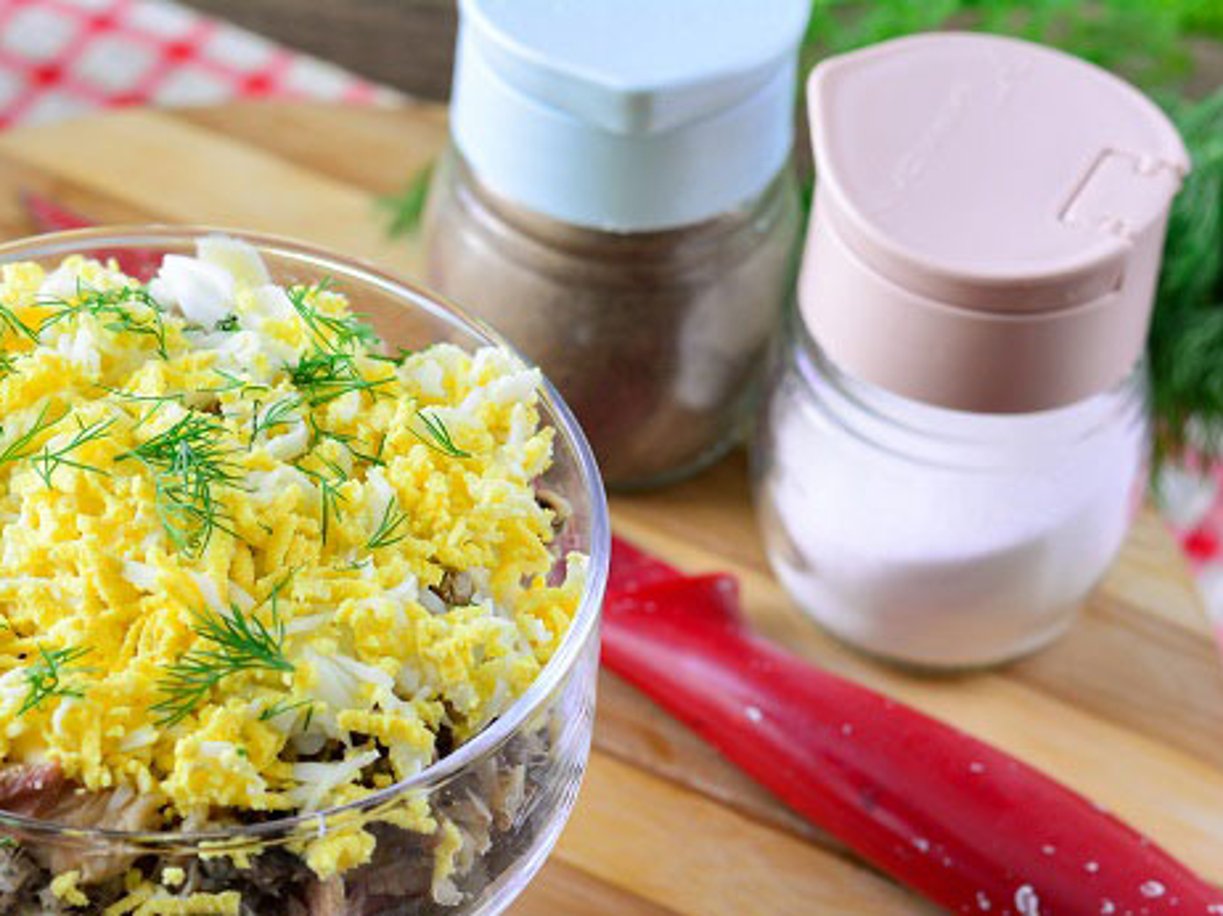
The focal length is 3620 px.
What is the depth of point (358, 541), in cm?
42.5
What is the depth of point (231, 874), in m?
0.40
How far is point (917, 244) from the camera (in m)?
0.48
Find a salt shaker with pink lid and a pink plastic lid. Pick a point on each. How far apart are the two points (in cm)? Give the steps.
Salt shaker with pink lid: at (967, 345), depth: about 48.4 cm
Pink plastic lid: at (983, 221), depth: about 48.4 cm
Offset across the image: about 1.7 cm
Depth offset = 48.4 - 48.4 = 0.0 cm
Straight-line distance = sqrt(offset across the image^2 + depth offset^2) = sqrt(1.7^2 + 0.0^2) = 1.7 cm
